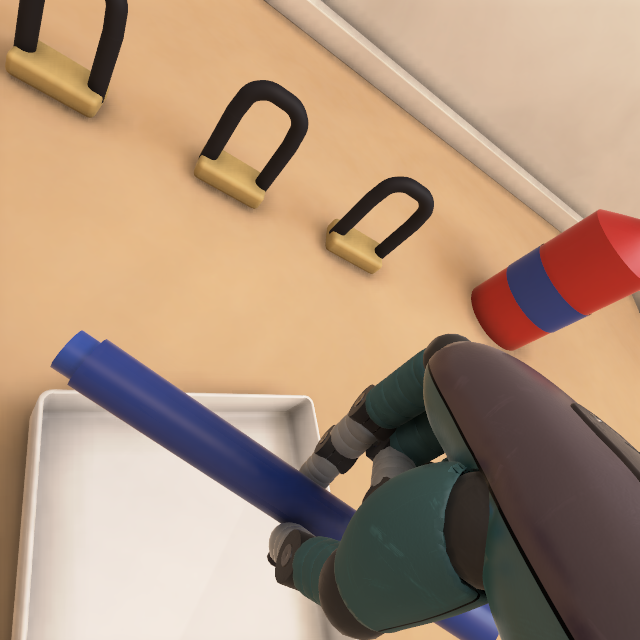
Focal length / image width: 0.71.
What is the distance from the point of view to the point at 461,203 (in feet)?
3.659

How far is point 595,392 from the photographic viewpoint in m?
1.058

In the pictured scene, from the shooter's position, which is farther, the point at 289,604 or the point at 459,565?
the point at 289,604

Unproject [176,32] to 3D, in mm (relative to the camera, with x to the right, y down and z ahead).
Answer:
(-237, -475, 762)

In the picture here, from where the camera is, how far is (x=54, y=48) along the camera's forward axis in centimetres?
59.1

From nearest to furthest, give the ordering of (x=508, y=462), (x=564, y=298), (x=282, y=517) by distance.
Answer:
(x=508, y=462)
(x=282, y=517)
(x=564, y=298)

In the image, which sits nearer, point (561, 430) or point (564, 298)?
point (561, 430)

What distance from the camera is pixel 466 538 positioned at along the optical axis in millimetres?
87

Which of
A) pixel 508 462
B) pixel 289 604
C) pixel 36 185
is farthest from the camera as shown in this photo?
pixel 36 185

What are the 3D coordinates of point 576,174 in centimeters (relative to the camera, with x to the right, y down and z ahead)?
(74.9, -42.5, 134.7)

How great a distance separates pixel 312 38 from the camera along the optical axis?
3.467 ft

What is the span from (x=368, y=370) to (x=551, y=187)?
107.6 cm

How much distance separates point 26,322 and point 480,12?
3.667ft

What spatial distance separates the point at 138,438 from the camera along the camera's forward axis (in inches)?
16.72

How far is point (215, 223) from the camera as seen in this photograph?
612 mm

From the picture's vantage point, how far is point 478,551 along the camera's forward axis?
0.085 metres

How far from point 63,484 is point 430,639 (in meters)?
0.419

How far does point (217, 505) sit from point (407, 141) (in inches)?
37.23

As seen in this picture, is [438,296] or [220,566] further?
[438,296]

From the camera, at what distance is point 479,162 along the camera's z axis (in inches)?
50.43

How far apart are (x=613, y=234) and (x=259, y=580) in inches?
27.80

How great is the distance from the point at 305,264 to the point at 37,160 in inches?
13.73

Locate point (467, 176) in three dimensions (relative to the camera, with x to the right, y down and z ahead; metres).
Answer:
(0.390, -0.380, 1.221)
